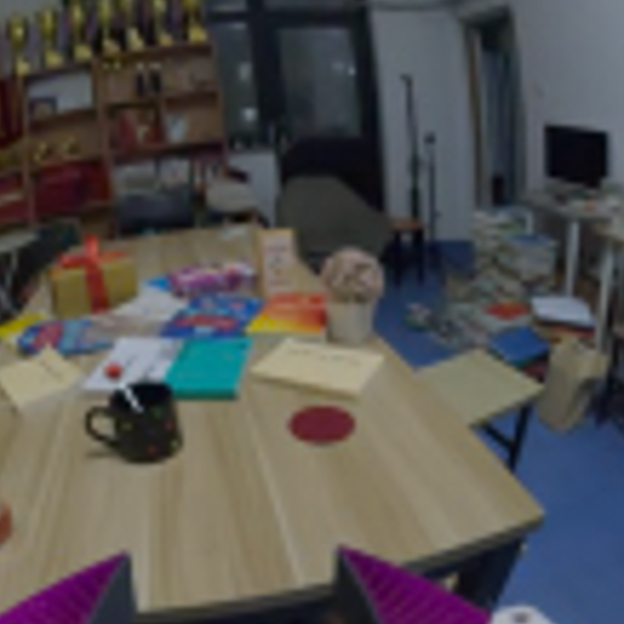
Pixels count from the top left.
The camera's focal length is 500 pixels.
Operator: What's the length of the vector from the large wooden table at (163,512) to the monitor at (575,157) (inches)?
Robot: The distance from the large wooden table at (163,512) to the monitor at (575,157) is 120.0 in.
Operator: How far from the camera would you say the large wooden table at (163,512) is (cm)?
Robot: From the lens, the large wooden table at (163,512) is about 51.7 cm away.
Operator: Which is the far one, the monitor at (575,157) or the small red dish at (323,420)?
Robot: Given the monitor at (575,157) and the small red dish at (323,420), the farther one from the lens is the monitor.
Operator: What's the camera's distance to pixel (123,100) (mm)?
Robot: The distance between the lens and pixel (123,100) is 3101 mm.
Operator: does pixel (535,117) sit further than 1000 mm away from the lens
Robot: yes
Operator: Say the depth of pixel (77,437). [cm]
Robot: Seen from the camera, pixel (77,437) lies at a depth of 65.6 cm.
